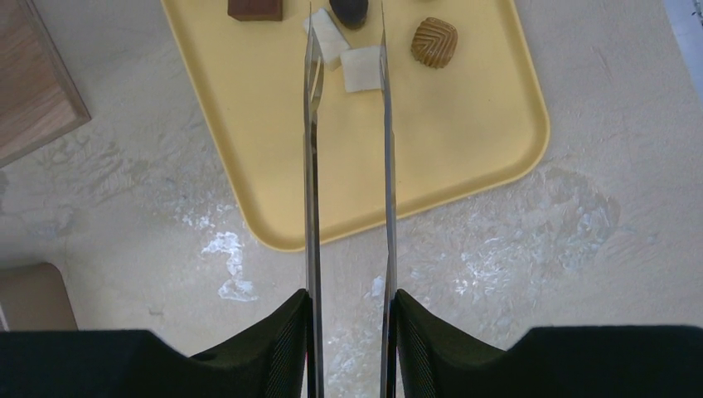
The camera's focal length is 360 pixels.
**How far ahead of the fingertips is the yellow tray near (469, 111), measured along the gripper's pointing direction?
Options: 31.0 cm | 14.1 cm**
14.1 cm

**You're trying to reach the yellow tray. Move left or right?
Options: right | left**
right

